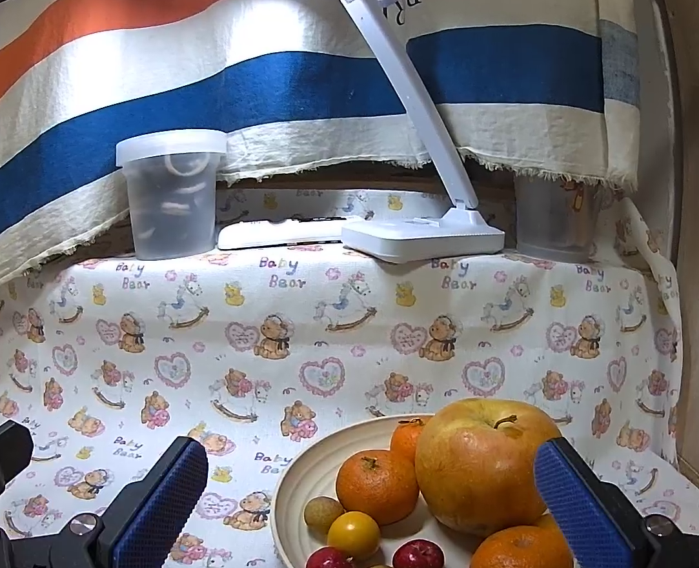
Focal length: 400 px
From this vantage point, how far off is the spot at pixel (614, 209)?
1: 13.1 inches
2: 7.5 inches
1: 13.1 inches

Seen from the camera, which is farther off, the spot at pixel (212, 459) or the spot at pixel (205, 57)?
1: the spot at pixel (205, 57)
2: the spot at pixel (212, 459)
1: the spot at pixel (205, 57)

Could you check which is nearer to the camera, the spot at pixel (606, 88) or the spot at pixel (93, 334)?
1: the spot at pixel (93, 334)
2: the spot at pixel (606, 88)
2: the spot at pixel (606, 88)

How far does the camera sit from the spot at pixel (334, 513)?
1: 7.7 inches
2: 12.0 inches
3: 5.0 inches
1: 7.7 inches

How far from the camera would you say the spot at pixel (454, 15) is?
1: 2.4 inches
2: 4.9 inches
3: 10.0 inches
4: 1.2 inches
3: 10.0 inches

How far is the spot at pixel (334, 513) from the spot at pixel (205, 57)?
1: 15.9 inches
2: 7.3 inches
1: 15.9 inches

